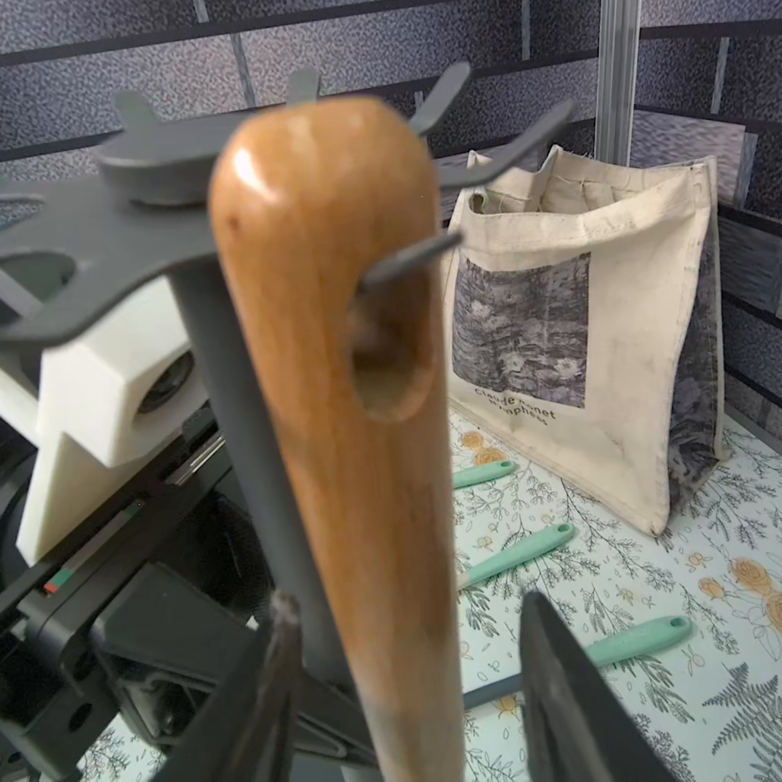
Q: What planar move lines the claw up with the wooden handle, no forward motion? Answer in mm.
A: 11 to the left; 73 up
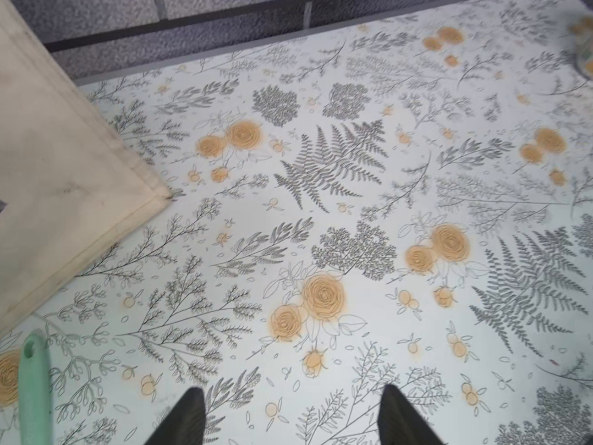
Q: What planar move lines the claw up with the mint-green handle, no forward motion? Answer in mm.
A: 185 to the left; 135 down
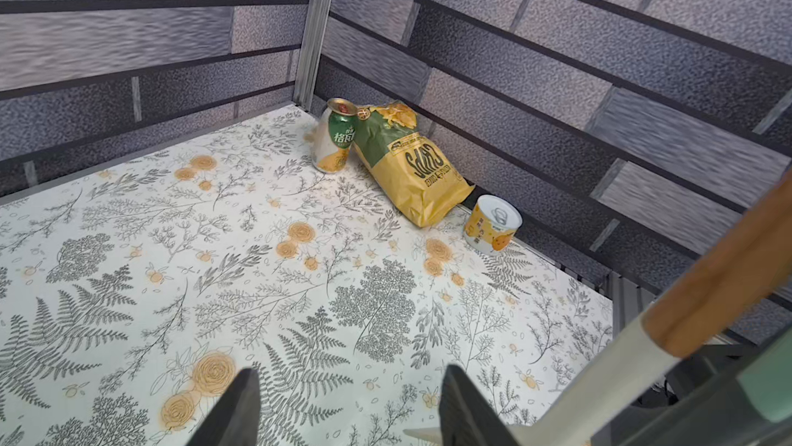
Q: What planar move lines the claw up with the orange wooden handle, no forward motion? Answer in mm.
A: 117 to the right; 33 up
